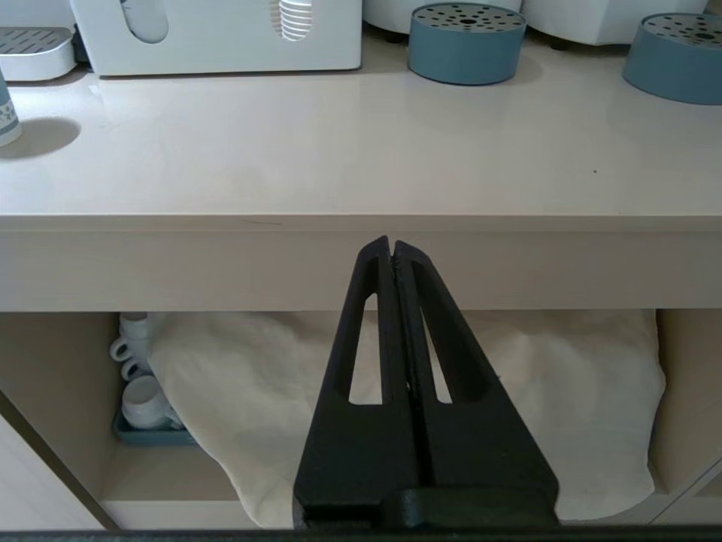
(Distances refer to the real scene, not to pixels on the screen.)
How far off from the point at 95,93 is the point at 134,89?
1.46 inches

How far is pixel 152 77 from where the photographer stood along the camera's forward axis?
504 millimetres

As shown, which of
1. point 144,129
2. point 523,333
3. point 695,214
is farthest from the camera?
point 523,333

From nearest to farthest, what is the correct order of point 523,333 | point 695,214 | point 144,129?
1. point 695,214
2. point 144,129
3. point 523,333

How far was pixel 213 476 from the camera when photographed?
0.69 meters

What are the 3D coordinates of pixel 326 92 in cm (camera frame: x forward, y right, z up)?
(48.3, -3.4, 17.7)

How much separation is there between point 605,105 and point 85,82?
518mm

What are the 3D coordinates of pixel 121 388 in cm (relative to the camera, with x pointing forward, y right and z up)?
(72.1, -35.9, -17.5)

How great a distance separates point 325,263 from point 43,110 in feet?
1.03

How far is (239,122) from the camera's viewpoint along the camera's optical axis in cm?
43.0

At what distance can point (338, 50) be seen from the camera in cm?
50.1

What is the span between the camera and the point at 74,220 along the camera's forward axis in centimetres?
33.0

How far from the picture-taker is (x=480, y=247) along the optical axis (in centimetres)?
35.6

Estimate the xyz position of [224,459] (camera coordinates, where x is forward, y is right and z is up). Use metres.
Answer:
(0.642, -0.181, -0.251)

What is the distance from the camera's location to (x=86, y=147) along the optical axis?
0.39 metres

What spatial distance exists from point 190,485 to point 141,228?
19.16 inches

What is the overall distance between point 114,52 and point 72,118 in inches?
3.79

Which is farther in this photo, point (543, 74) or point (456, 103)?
point (543, 74)

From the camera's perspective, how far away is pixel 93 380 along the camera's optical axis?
0.65 meters

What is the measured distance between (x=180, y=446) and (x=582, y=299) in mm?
597

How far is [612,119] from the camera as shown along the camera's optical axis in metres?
0.45

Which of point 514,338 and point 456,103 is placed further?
point 514,338
